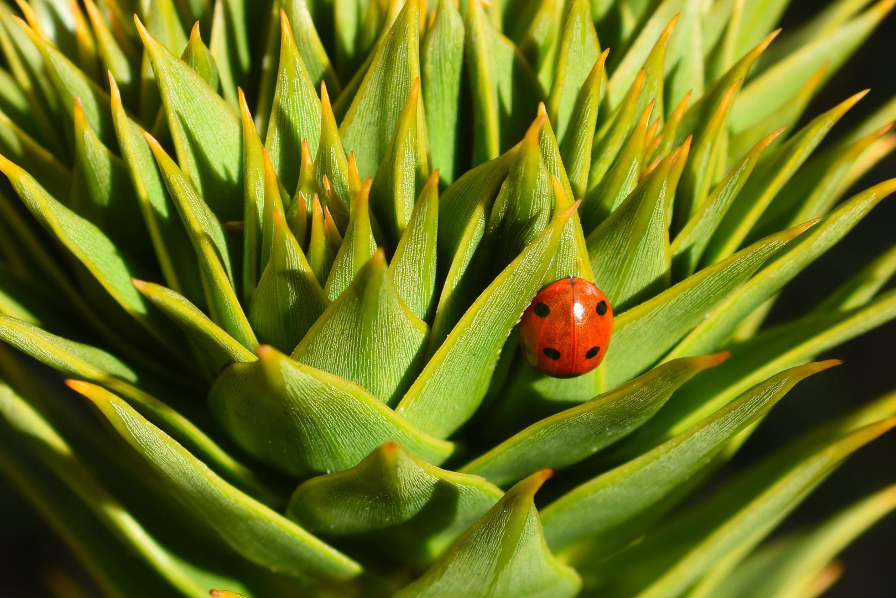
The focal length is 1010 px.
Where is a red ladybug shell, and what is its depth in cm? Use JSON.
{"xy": [566, 328], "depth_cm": 5.8}
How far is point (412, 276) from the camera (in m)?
0.059
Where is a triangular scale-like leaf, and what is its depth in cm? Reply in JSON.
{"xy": [660, 465], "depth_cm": 6.1}
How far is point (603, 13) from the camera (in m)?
0.075
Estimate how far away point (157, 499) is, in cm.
7.4
